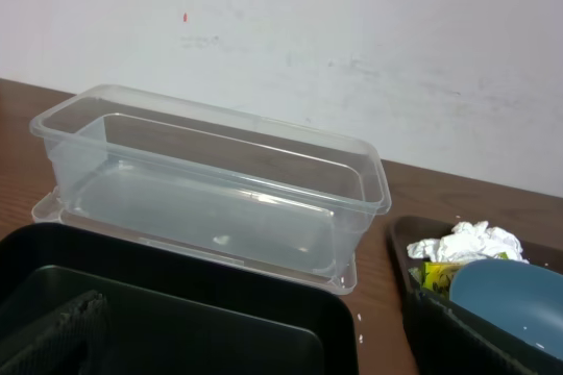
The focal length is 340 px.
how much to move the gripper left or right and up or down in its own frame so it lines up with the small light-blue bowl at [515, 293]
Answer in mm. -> right by 251 millimetres and down by 160 millimetres
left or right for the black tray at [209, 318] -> left
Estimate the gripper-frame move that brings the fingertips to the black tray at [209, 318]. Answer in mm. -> left by 37 millimetres, down by 145 millimetres and forward by 131 millimetres
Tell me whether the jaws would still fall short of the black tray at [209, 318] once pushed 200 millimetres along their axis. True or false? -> false
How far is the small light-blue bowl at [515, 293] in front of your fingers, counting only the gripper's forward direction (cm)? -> 17.4 centimetres
